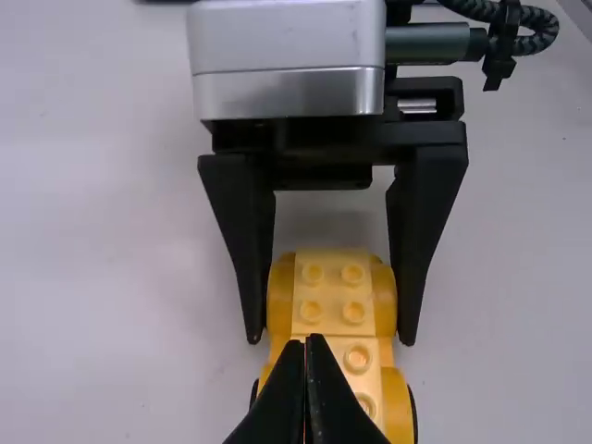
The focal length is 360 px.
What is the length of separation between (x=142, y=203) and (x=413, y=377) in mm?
181

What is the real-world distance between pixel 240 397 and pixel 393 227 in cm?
10.1

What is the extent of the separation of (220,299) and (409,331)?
0.093m

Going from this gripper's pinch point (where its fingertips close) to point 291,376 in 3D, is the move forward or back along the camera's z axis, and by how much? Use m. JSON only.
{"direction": "back", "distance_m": 0.024}

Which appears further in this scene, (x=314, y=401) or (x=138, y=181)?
(x=138, y=181)

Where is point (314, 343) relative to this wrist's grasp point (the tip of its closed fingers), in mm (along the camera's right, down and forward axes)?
(2, -6, -9)

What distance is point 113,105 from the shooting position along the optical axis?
0.281 meters

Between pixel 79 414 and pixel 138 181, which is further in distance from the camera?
pixel 138 181

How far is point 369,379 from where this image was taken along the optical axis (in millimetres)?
126

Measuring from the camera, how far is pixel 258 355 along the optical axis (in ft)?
0.549

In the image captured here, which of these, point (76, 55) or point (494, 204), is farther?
point (76, 55)

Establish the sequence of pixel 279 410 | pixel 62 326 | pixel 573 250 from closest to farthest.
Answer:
pixel 279 410 → pixel 62 326 → pixel 573 250

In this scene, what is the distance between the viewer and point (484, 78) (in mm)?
296

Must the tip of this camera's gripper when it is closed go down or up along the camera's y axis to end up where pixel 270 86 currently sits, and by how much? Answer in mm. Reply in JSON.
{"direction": "up", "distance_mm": 72}

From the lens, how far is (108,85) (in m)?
0.297

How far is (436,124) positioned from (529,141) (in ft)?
0.557

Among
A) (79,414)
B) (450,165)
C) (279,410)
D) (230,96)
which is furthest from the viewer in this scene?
(79,414)

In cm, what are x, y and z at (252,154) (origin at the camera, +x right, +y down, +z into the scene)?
(-1.9, -2.7, 13.4)

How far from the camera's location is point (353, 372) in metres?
0.126

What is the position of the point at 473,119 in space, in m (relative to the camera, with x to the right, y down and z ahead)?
(0.125, -0.078, 0.266)

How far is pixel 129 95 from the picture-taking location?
0.945 ft

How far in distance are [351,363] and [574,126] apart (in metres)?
0.255

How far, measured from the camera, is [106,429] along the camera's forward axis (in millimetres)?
150

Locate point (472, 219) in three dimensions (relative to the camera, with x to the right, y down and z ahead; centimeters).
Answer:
(9.9, -0.3, 21.2)

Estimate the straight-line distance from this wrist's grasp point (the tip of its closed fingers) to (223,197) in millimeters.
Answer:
66

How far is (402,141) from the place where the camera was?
126 millimetres

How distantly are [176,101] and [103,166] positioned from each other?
3.12 inches
